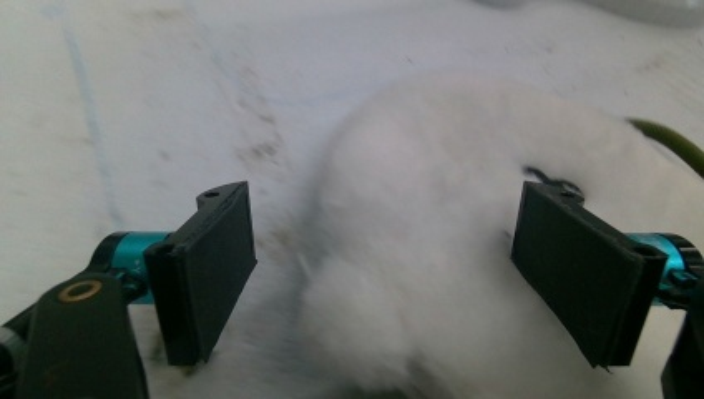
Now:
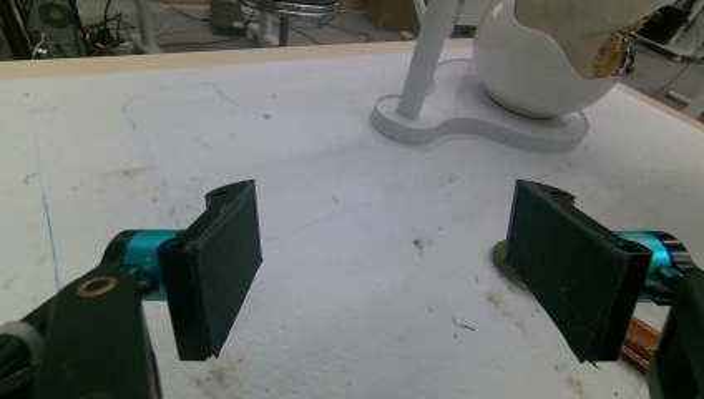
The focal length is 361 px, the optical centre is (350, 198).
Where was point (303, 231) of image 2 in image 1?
[373, 92]
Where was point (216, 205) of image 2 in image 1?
on the gripper
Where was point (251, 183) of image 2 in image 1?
on the gripper
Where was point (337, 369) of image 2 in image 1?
[422, 244]
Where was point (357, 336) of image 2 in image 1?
[444, 210]
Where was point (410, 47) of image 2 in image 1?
out of view
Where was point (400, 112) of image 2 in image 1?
out of view
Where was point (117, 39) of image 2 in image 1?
out of view
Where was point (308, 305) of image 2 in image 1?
[383, 171]
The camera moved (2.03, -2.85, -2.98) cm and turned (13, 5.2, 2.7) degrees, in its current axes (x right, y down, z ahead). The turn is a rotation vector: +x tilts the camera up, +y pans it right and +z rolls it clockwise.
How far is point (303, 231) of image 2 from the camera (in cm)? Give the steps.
Same point in image 1: (373, 92)
Lens distortion: small
With the camera's turn undone = (373, 92) rotated by (-13, -5.2, -2.7) degrees = (337, 177)
Parallax in y = 177 - 231 = -54 px
Pixels from centre = 177 - 198 = -21 px
Depth = (focal length * move down - pixels from centre * move ahead) / parallax = (361 * (-2.85) - (-21) * (-2.98)) / (-54) = (-1028.85 - 62.58) / (-54) = -1091.43 / (-54) = 20.2 cm
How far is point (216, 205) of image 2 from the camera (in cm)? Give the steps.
Same point in image 1: it moves with the camera, so can't triangulate
Depth by eye ~ 8.8 cm
